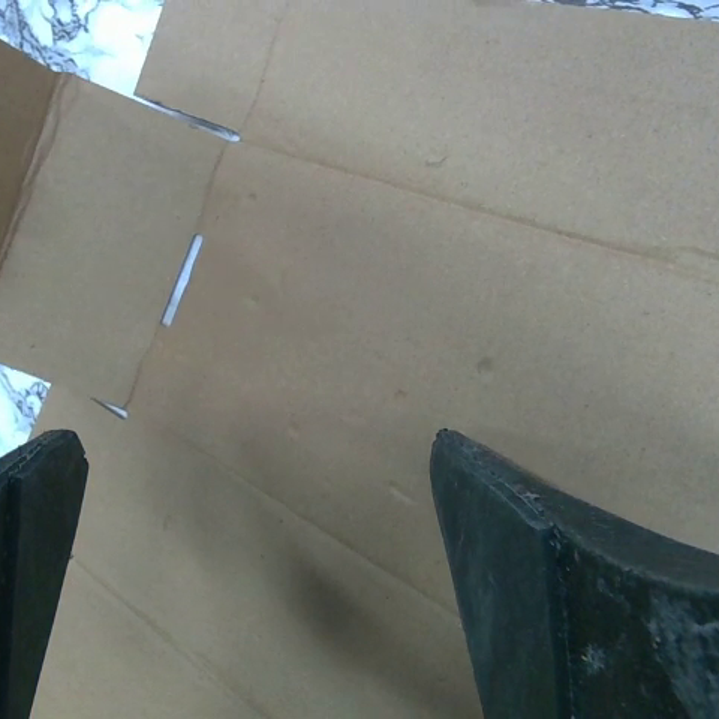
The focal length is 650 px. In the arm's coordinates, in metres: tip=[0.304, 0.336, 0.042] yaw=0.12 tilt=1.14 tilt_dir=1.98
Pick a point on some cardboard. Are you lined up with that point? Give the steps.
Cardboard: pixel (550, 213)
Spot straight below the gripper: (309, 450)
Offset right in the picture ≈ 0.064 m
Offset up in the picture ≈ 0.051 m
Picture right, in the arm's axes = (cos(yaw), sin(yaw)) = (cos(0.12), sin(0.12)) = (0.993, 0.120)
Picture up, in the arm's axes = (-sin(yaw), cos(yaw)) = (-0.120, 0.993)
Move = offset right × picture right + offset up × picture up = 0.064 × (0.993, 0.120) + 0.051 × (-0.120, 0.993) = (0.057, 0.058) m
Target = tip + move = (0.304, 0.336) + (0.057, 0.058) = (0.361, 0.394) m
Distance to move = √(0.057² + 0.058²) = 0.081 m
Lined up (within 0.02 m)? 0.081 ≥ 0.02, so no
